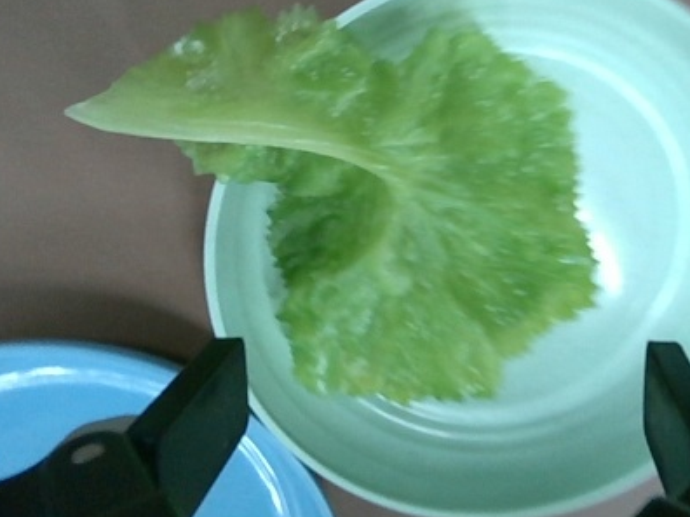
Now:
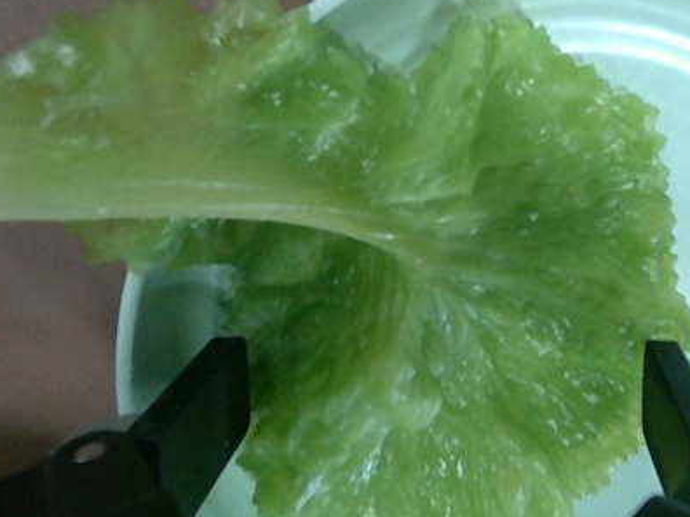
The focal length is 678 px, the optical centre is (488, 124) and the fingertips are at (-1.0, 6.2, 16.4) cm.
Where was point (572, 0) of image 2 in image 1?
[512, 17]
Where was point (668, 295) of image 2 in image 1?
[570, 221]
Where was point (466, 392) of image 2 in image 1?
[430, 277]
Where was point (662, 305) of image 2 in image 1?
[566, 228]
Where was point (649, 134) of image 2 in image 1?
[562, 110]
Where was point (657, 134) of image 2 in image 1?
[568, 110]
